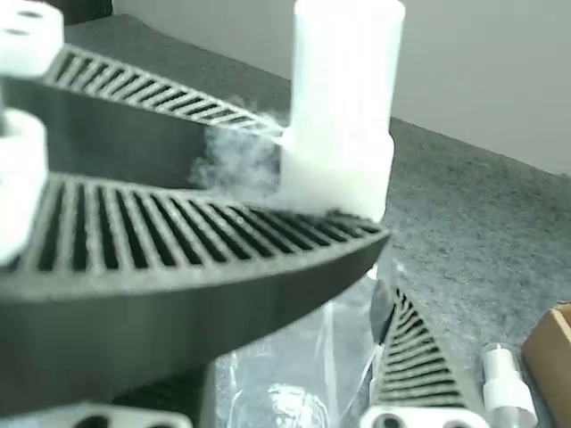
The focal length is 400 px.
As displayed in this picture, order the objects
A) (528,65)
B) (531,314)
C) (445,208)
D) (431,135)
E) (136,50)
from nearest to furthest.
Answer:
(531,314), (445,208), (528,65), (431,135), (136,50)

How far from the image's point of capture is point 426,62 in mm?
447

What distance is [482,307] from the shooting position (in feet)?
0.89

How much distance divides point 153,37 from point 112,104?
0.61 meters

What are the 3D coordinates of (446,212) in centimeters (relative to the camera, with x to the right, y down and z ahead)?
(13.0, -0.2, 34.9)

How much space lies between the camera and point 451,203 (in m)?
0.36

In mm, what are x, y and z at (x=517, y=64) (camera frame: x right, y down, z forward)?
(220, -149, 400)

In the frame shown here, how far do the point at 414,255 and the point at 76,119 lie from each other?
0.880ft

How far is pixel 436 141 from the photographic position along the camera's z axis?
447mm

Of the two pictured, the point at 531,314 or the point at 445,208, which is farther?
the point at 445,208

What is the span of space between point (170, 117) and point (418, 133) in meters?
0.41

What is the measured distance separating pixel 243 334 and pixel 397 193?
319 mm

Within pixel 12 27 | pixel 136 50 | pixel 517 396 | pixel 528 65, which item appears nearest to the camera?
pixel 12 27

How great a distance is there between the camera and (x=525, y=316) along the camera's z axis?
0.27 m

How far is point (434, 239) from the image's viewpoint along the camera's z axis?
1.052ft

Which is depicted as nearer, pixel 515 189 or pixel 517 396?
pixel 517 396

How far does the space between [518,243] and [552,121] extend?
0.16 metres

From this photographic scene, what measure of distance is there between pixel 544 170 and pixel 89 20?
2.195ft

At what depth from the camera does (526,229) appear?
343 mm

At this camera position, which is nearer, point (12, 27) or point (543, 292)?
point (12, 27)

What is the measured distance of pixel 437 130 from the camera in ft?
1.55

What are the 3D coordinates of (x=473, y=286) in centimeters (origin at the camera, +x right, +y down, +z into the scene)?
(12.5, 5.1, 28.6)

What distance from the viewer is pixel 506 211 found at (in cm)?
36.0
